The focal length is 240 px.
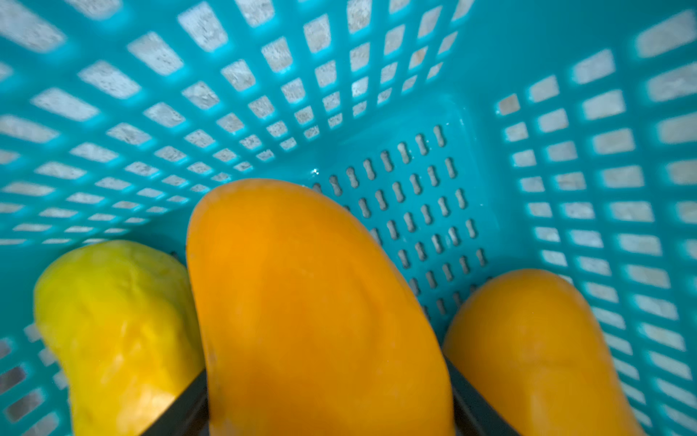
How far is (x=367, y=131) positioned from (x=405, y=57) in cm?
3.8

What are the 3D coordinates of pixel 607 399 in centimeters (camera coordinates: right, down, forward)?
(9.6, 5.9, 8.6)

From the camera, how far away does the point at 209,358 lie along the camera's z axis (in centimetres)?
6.4

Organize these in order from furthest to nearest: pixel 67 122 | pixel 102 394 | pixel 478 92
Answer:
pixel 478 92 → pixel 102 394 → pixel 67 122

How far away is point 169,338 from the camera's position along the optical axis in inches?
3.63

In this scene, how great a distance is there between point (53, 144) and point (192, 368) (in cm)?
8.1

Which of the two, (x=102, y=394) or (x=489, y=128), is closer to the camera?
(x=102, y=394)

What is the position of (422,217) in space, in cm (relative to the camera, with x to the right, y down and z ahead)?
(4.7, 0.0, 12.8)

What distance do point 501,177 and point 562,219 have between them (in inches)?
1.16

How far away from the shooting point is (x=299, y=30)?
6.2 cm

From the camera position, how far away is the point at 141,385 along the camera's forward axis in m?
0.087

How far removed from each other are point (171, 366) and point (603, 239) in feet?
0.565

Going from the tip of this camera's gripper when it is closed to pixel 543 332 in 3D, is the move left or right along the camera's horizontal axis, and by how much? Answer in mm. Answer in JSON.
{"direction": "right", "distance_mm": 77}

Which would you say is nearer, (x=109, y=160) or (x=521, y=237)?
(x=109, y=160)

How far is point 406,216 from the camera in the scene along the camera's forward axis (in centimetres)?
13.0

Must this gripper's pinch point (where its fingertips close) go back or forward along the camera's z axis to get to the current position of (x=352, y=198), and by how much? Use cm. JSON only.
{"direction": "forward", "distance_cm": 3.1}

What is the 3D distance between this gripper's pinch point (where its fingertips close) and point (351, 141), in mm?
91

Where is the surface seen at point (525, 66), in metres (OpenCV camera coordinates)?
(0.071, -0.053, 0.090)

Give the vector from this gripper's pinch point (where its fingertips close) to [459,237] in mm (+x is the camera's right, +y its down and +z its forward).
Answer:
(67, -41, 36)

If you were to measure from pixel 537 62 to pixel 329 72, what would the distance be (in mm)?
75

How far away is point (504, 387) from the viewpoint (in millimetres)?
88

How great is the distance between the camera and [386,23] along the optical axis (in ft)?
0.231

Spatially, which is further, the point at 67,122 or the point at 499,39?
the point at 499,39

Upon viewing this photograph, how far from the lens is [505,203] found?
12.5 cm

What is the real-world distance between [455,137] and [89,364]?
0.581 ft

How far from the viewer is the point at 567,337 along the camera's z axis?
0.090 m

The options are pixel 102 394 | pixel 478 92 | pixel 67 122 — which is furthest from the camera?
pixel 478 92
